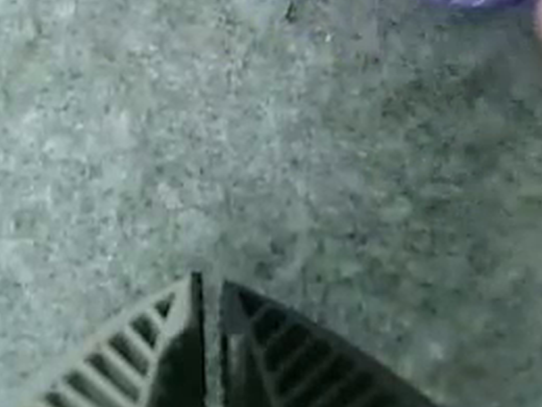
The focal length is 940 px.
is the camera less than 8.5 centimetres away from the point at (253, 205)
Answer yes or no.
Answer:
no
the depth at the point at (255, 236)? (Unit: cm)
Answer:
16.2 centimetres
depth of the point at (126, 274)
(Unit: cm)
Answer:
15.9 centimetres
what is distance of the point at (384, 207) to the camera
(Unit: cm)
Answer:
16.4 centimetres
